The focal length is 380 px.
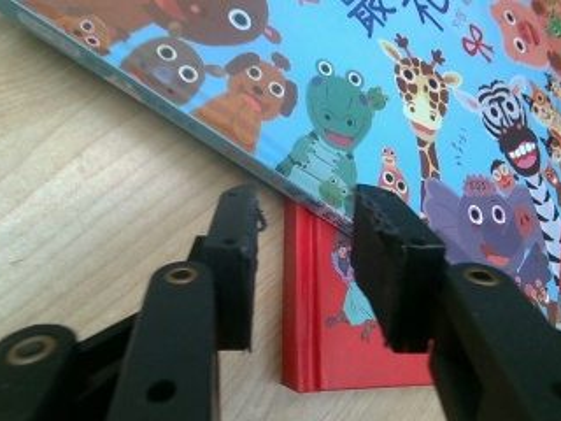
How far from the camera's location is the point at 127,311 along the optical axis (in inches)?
4.70

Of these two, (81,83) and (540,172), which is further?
(540,172)

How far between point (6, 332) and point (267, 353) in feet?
0.266

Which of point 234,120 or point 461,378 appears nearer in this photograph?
point 461,378

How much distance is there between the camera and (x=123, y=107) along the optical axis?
0.444 ft

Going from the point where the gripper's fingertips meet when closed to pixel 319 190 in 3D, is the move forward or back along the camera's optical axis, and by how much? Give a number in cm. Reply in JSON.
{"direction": "forward", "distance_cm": 1.8}

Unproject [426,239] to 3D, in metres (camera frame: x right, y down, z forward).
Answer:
(0.029, 0.006, 0.077)

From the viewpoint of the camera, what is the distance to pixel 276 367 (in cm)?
13.6

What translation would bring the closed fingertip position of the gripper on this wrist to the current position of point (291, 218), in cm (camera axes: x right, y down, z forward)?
(-0.2, 0.1, 3.5)

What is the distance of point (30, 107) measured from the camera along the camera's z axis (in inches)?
4.80

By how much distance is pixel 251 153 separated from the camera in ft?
0.389

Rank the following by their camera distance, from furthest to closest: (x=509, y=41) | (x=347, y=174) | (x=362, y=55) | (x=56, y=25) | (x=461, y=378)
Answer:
(x=509, y=41)
(x=362, y=55)
(x=347, y=174)
(x=56, y=25)
(x=461, y=378)

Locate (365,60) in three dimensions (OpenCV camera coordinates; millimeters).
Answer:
(36, -65, 165)

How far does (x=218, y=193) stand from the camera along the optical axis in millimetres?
143

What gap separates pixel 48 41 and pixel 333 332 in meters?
0.128

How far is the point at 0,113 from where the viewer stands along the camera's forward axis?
0.118 m

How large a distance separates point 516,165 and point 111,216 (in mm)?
190

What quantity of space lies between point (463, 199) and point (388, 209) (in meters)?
0.098

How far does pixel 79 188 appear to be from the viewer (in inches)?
4.82

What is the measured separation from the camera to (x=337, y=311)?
140mm

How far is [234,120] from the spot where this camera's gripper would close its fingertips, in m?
0.037

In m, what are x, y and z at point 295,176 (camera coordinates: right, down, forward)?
(0.005, -0.011, 0.126)

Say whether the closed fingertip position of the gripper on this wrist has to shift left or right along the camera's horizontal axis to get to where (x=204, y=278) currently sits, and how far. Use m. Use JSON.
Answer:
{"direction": "left", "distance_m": 0.021}

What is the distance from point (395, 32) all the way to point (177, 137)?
113 mm

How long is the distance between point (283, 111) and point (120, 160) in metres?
0.059

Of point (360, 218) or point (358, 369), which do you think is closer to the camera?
point (360, 218)

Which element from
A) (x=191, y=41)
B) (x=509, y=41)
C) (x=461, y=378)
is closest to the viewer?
(x=461, y=378)
